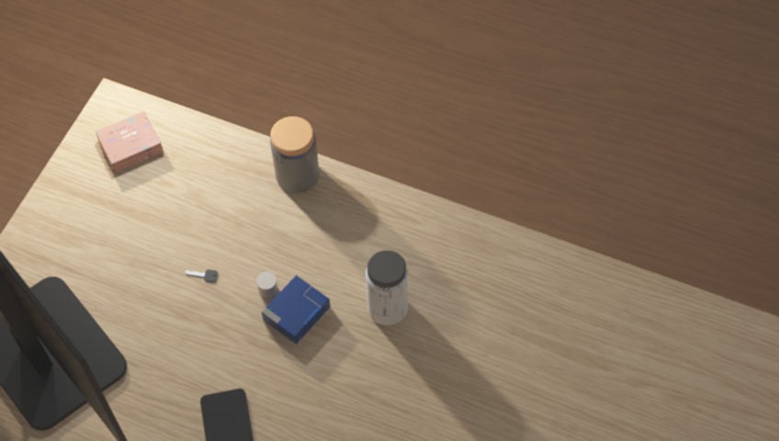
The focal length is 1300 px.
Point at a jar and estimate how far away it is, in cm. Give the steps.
Pixel: (387, 288)
Edge pixels: (366, 287), (407, 287)
Size in the image = 407 - 366 = 41 px
Actual size: about 6.0 cm
Depth = focal length * actual size / size in the image = 1300 * 6.0 / 41 = 190.2 cm
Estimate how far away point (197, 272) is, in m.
2.06
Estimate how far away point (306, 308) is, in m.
2.00
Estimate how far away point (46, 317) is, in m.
1.57
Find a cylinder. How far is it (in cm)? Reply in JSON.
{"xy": [266, 285], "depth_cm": 201.5}
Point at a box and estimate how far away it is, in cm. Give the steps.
Pixel: (129, 141)
Edge pixels: (104, 152), (154, 130)
Size in the image = sqrt((154 - 104)^2 + (152 - 130)^2) = 55 px
Actual size: about 8.9 cm
Depth = focal length * actual size / size in the image = 1300 * 8.9 / 55 = 210.4 cm
